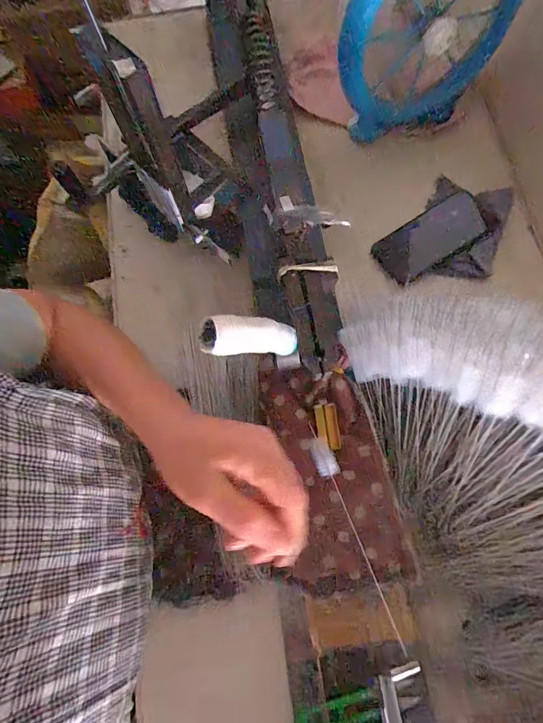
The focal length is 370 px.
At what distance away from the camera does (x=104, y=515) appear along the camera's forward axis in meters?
0.28

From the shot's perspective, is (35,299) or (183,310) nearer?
(35,299)

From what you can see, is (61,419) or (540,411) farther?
(540,411)

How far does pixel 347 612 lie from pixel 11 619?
0.29m

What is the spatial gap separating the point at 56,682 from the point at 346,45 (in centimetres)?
66.4

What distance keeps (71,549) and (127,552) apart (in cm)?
5.7

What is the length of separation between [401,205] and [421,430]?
58.0 cm

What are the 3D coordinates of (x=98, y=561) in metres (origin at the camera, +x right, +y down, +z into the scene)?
(-0.121, 0.141, 0.262)

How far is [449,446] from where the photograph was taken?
380 mm

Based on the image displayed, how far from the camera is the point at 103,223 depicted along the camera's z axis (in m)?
0.53

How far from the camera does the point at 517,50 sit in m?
0.52

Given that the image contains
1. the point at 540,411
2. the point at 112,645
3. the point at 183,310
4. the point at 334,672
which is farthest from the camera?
the point at 183,310

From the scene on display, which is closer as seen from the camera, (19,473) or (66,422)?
(19,473)

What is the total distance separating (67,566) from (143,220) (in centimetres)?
43.1

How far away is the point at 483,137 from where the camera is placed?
0.66 meters

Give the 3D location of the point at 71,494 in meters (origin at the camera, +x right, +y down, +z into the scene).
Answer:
(-0.138, 0.092, 0.258)

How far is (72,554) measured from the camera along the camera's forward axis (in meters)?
0.25

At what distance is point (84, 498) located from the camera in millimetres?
267

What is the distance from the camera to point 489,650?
38.6cm

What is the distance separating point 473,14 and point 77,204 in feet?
1.88

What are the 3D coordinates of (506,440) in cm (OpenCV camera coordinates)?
(21.4, 7.2, 34.0)

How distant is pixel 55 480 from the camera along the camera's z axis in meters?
0.25

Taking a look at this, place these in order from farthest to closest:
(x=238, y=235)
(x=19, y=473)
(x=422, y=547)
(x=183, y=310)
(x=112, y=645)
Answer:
1. (x=183, y=310)
2. (x=238, y=235)
3. (x=422, y=547)
4. (x=112, y=645)
5. (x=19, y=473)
